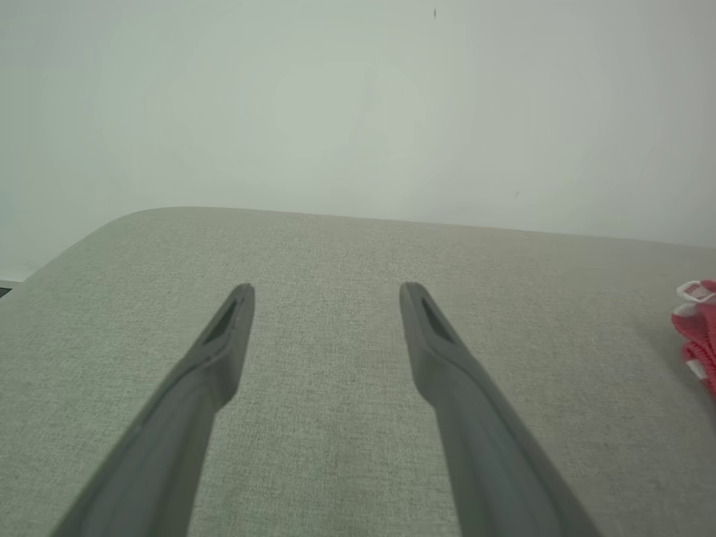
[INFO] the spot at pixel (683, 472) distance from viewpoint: 21.6 cm
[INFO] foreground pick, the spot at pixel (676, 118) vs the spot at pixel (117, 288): the spot at pixel (117, 288)
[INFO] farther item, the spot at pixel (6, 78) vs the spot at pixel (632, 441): the spot at pixel (6, 78)
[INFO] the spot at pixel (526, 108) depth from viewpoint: 56.3 cm
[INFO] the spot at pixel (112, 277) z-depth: 32.7 cm
